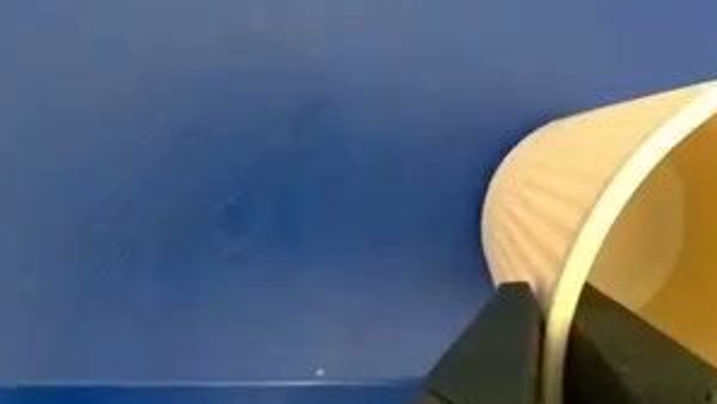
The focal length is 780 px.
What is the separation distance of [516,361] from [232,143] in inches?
4.65

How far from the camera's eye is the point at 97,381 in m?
0.186

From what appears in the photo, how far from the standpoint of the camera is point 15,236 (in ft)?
0.594

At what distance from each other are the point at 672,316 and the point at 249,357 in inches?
3.93

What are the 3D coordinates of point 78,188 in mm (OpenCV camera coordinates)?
(-60, -3, 181)

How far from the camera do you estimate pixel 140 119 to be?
18.1cm

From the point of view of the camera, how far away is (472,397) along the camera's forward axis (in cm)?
7.1

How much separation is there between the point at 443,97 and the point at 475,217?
1.21 inches

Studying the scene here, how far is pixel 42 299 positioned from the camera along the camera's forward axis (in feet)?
0.600

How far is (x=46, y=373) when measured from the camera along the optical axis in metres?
0.185

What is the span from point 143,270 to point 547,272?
0.113 metres

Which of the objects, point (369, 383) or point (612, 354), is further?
point (369, 383)

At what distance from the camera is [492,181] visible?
0.627ft

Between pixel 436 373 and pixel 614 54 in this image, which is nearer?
pixel 436 373

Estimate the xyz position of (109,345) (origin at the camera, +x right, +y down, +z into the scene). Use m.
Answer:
(-0.055, 0.032, 0.186)

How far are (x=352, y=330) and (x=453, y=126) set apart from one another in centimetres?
5.5

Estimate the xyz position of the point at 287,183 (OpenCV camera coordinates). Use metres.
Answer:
(-0.016, -0.004, 0.187)

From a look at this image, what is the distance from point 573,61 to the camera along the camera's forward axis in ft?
0.630

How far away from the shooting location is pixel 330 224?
0.189 metres

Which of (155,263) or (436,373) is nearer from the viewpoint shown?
(436,373)

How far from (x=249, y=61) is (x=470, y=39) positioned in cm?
5.2
